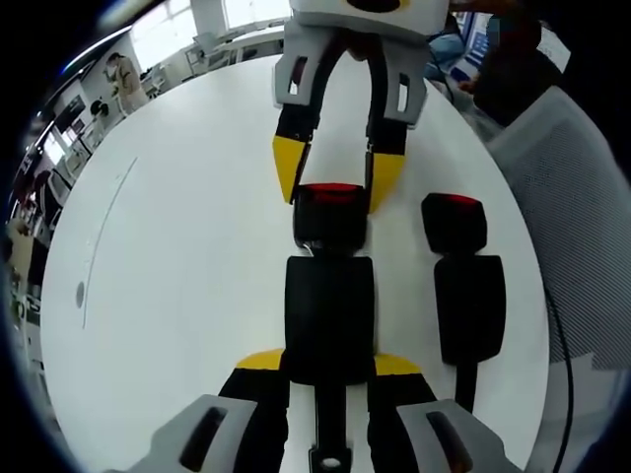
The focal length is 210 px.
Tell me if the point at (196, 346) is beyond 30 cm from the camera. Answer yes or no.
no
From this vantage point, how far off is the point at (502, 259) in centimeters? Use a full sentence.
The distance between the camera and the point at (502, 259) comes out to 14.5 cm.
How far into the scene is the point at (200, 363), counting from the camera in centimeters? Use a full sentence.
Seen from the camera, the point at (200, 363) lies at a depth of 12.2 cm.
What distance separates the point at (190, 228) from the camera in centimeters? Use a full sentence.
Along the camera's viewing axis, the point at (190, 228) is 16.4 cm out.
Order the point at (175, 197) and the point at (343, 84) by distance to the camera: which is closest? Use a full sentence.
Of the point at (175, 197) and the point at (343, 84), the lower depth value goes to the point at (175, 197).
